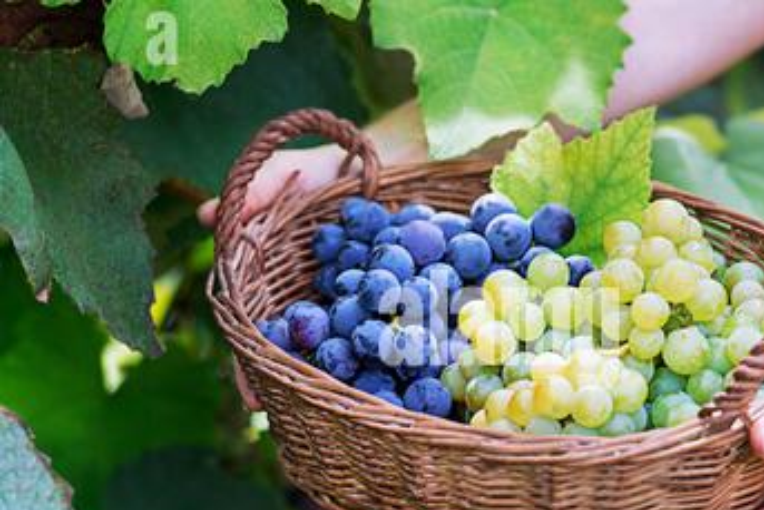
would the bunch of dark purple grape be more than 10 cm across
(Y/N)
Y
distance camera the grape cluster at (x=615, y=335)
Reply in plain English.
Roughly 147 cm from the viewpoint.
